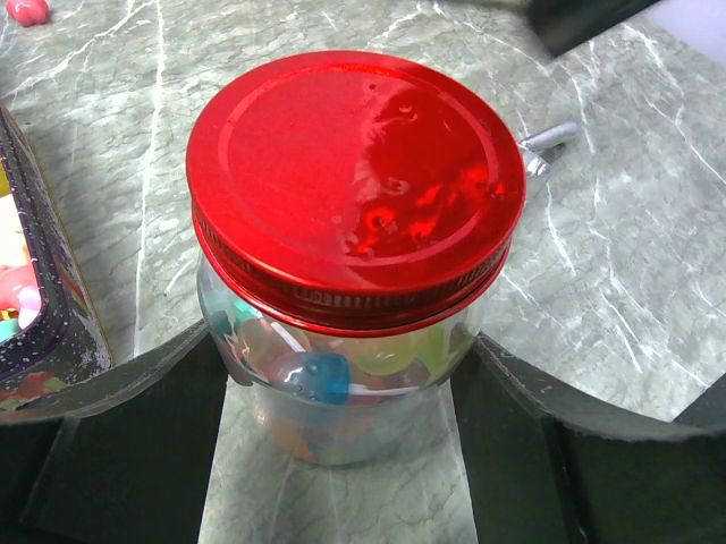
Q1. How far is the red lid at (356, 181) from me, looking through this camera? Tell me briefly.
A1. The distance from the camera to the red lid at (356, 181) is 7.7 cm.

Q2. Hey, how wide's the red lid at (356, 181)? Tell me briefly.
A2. To grasp the red lid at (356, 181), the gripper must open about 5.8 cm.

